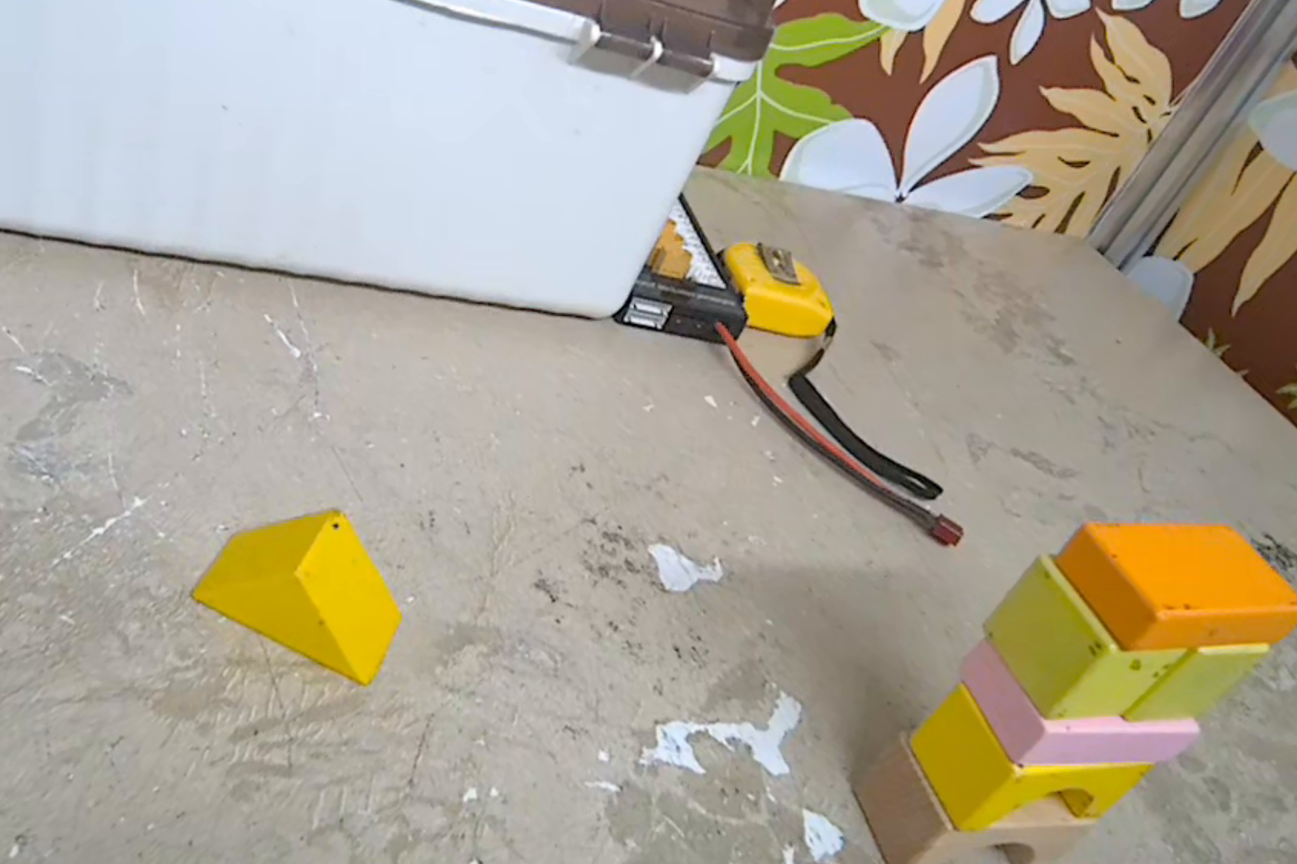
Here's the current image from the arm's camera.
**How much is the width of the orange block seen at (x=1182, y=590)? Use mm.**
33

**Find the depth of the pink slab. Use mm.**
275

